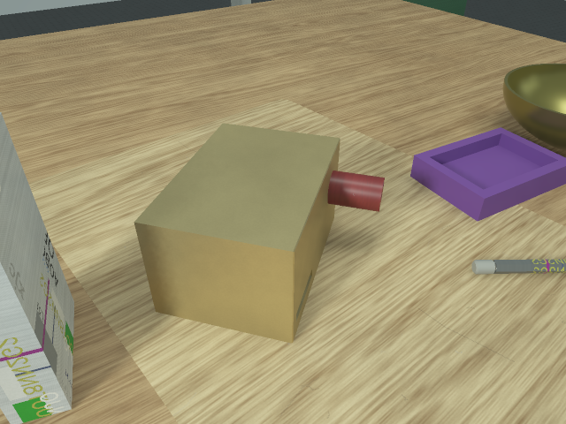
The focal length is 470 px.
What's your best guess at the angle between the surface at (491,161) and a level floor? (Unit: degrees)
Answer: 0
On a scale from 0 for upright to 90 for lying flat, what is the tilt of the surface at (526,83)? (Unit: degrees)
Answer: 27
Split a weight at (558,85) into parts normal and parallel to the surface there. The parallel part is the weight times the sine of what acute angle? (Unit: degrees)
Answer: 57
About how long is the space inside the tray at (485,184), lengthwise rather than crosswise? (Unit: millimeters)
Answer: 78
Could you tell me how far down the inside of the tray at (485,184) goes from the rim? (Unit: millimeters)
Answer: 11
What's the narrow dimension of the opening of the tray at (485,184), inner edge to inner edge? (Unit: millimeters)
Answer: 50
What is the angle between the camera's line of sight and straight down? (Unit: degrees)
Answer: 54
